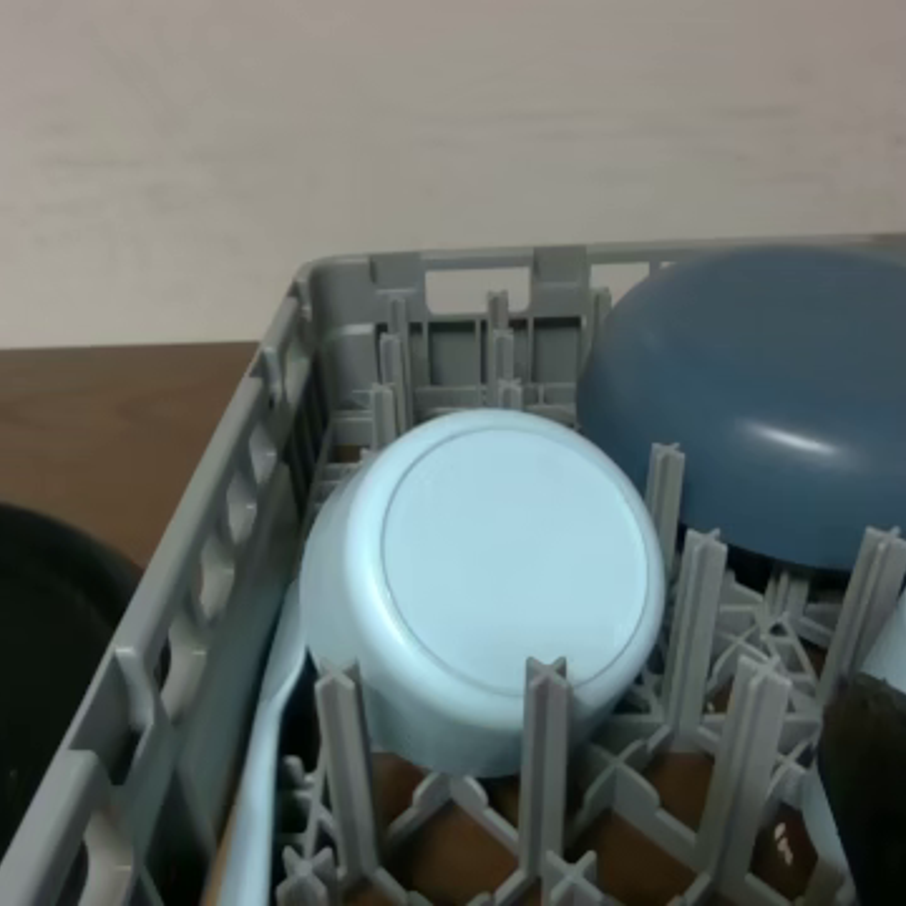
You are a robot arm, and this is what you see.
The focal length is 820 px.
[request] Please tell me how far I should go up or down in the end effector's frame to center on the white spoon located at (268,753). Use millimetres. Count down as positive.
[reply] 129
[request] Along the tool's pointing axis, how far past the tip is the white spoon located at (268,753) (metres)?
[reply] 0.128
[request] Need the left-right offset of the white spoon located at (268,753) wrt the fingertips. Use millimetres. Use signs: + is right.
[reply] -45
